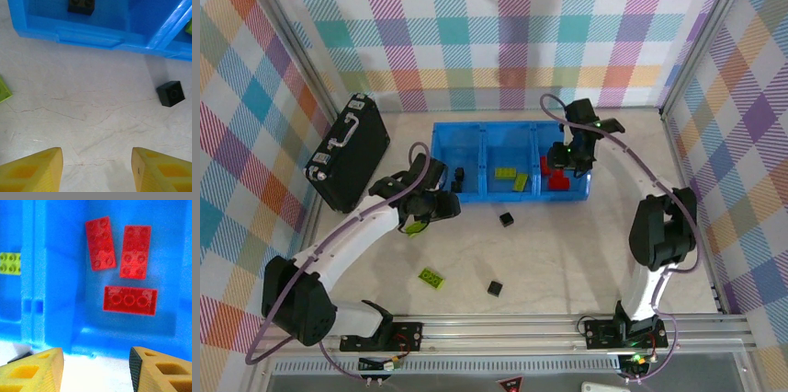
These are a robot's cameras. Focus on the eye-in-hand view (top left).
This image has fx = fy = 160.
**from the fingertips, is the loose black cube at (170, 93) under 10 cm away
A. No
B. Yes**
A.

